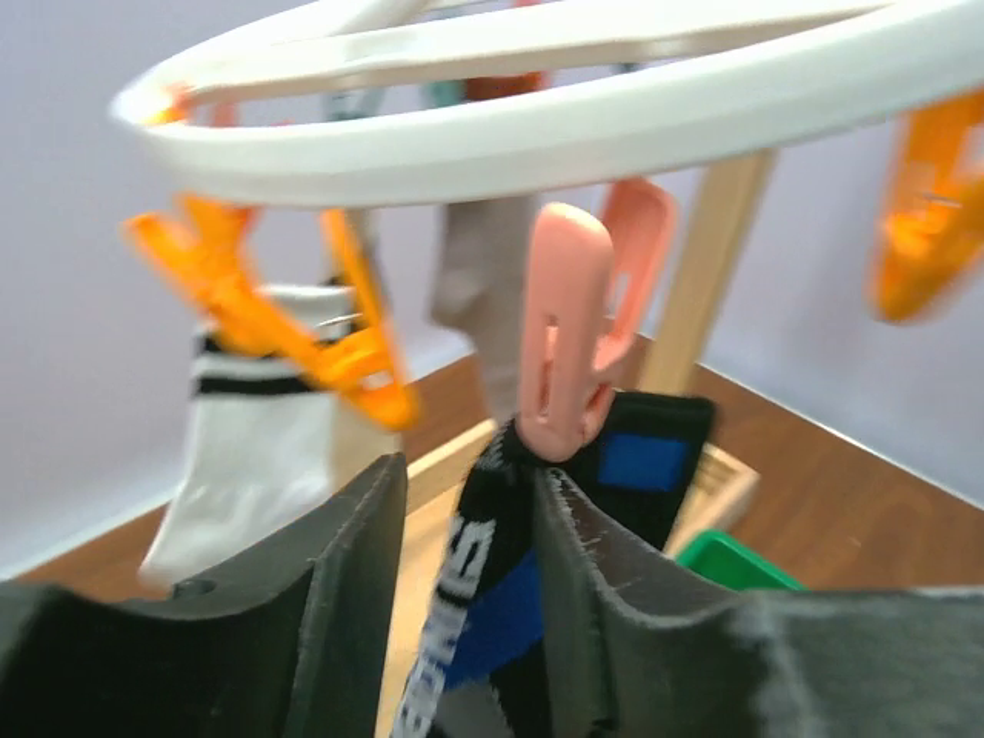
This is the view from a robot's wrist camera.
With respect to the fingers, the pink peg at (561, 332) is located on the right.
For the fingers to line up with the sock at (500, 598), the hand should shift 0.8 centimeters to the right.
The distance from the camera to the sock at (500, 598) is 15.3 centimeters.
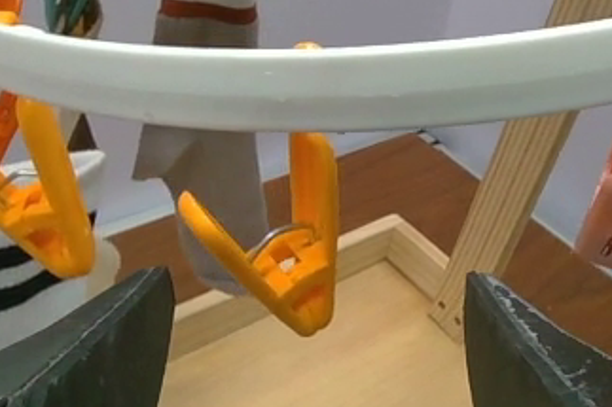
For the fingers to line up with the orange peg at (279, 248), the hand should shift 0.9 centimeters to the left.
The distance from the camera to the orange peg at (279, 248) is 16.7 centimeters.
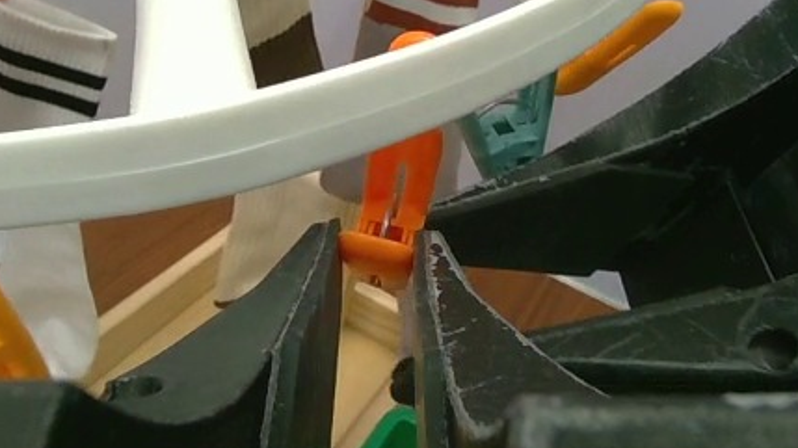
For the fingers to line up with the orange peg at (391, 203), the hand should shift 0.3 centimeters to the right.
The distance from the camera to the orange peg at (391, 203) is 15.3 centimeters.
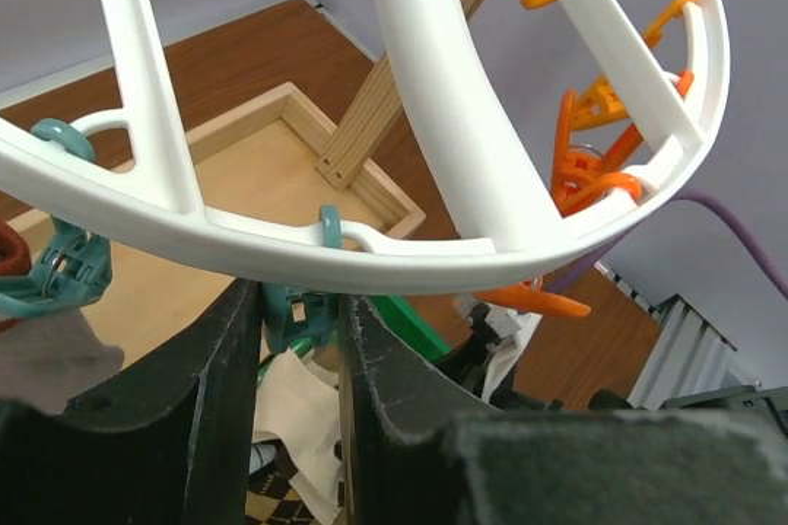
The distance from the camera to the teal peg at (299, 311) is 13.9 centimeters.
